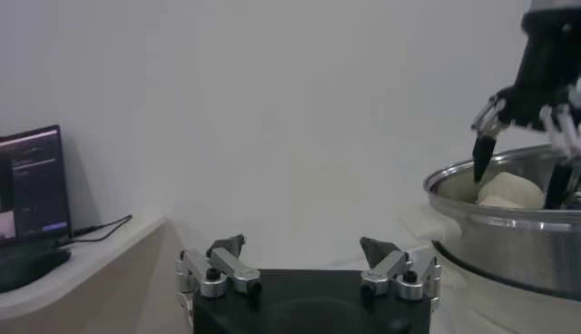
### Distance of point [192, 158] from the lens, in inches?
approx. 26.6 in

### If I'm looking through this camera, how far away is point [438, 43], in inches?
approx. 25.1 in

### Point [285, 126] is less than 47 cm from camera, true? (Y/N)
N

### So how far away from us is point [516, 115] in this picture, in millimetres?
approx. 325 mm

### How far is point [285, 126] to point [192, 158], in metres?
approx. 0.223 m

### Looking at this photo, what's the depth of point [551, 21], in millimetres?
approx. 271 mm

